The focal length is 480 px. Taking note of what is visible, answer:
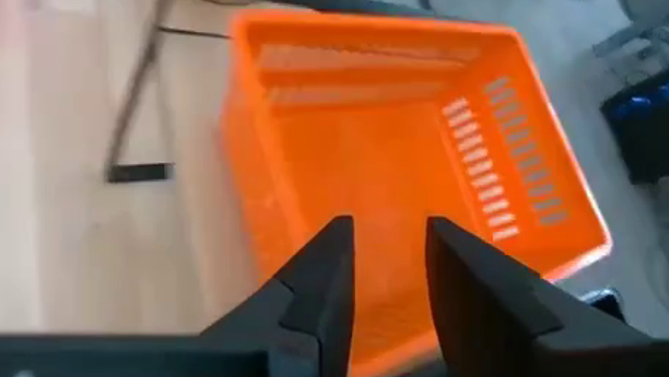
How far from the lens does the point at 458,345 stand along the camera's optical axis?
0.09m

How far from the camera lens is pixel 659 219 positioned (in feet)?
7.36

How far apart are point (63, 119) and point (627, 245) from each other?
2247 millimetres

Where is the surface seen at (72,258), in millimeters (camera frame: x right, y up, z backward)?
(-141, -38, -260)

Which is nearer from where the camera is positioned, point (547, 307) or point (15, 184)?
point (547, 307)

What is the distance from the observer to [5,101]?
275 millimetres

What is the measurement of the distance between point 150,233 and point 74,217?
4.2 centimetres

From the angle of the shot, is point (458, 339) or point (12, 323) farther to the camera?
point (12, 323)

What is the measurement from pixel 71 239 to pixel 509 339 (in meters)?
0.26

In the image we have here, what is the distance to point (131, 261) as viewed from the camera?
10.83 inches

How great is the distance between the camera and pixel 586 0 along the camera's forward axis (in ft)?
9.09

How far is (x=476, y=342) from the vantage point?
7.8 centimetres

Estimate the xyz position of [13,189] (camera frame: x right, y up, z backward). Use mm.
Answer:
(-174, -1, -260)

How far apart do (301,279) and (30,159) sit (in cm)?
25.7

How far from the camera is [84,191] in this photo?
0.28m

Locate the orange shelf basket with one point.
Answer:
(414, 182)

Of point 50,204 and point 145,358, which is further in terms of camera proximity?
point 50,204

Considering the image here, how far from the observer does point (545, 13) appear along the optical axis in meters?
2.42
